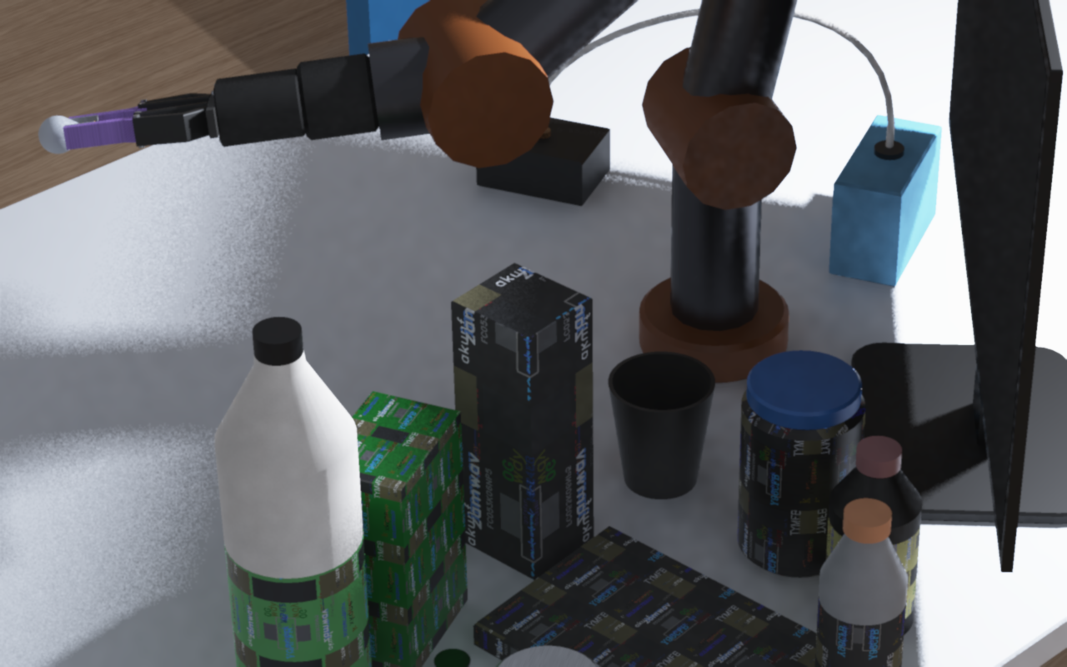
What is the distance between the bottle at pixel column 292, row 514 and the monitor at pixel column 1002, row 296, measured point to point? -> About 0.49 metres
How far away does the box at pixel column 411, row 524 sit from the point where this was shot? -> About 1.81 metres
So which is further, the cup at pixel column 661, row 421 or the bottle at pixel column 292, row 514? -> The cup
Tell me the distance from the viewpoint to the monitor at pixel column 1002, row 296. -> About 1.82 metres
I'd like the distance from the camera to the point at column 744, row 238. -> About 2.12 metres
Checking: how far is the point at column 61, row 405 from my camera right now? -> About 2.15 metres
